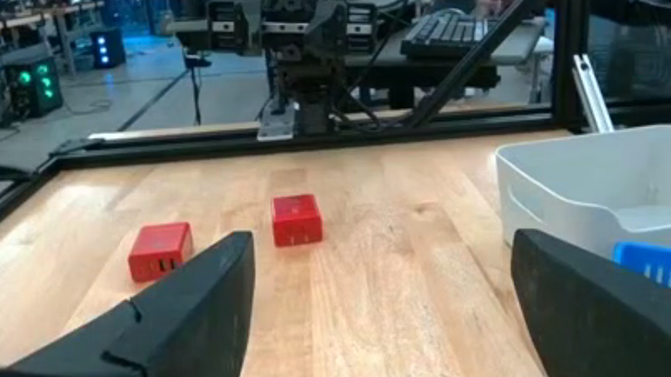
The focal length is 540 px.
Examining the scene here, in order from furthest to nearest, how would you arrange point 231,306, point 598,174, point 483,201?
point 483,201 → point 598,174 → point 231,306

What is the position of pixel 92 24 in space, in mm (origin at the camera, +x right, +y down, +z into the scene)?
(-2375, -1607, 5149)

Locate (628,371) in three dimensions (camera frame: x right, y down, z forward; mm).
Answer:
(39, 24, 73)

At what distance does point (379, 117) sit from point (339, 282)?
42.0cm

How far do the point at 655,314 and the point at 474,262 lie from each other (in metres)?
0.41

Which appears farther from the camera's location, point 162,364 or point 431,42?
point 431,42

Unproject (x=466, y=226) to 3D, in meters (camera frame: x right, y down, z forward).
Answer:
(0.127, 0.036, 0.530)

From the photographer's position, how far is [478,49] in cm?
74.0

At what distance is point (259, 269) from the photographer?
0.48 metres

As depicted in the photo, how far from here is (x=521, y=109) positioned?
0.83 metres

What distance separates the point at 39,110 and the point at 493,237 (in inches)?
198.00

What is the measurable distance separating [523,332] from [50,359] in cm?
36.5

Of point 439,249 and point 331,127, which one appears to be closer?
point 439,249

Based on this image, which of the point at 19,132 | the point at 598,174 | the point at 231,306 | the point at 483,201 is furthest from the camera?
the point at 19,132

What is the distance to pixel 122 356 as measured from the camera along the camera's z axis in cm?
6.1

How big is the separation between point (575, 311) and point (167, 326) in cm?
6.0

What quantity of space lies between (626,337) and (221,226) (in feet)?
1.70

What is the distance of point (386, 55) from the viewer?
3.315 feet

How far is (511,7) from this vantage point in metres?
0.72

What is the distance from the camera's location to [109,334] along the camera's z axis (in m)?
0.07

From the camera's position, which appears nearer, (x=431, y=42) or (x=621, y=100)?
(x=621, y=100)

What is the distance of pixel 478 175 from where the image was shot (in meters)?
0.64

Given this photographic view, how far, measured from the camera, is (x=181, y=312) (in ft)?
0.24
